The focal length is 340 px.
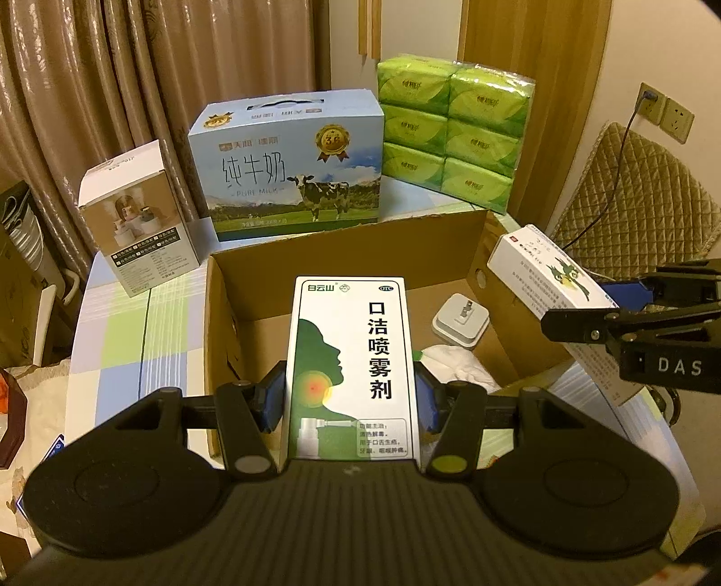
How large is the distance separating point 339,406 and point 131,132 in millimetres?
1339

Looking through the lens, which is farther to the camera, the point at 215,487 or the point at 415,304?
the point at 415,304

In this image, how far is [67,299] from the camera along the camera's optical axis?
41.46 inches

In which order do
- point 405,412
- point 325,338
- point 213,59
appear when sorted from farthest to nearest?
point 213,59, point 325,338, point 405,412

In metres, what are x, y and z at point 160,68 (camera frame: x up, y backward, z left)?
(0.788, -0.873, 0.690)

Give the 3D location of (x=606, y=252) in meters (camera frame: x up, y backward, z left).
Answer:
(0.093, -0.704, -0.679)

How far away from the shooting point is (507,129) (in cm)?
44.8

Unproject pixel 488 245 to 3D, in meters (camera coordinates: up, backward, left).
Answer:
(0.051, -0.386, -0.167)

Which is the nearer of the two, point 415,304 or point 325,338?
point 325,338

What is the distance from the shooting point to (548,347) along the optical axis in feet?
1.006

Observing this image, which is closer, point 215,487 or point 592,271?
point 215,487

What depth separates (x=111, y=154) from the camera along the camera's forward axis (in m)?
0.994

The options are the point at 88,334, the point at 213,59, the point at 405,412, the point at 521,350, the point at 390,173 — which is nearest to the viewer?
the point at 405,412

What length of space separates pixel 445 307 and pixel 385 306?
275 millimetres

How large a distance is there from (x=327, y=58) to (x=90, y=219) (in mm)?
1145

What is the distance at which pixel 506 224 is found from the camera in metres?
0.558

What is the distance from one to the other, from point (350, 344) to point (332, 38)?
4.117 ft

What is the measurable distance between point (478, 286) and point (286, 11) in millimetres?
1180

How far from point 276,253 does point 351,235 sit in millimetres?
83

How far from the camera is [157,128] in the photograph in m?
1.010

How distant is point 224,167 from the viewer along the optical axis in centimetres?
42.7

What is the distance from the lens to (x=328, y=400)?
0.407 feet

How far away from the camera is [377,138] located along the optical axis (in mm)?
428
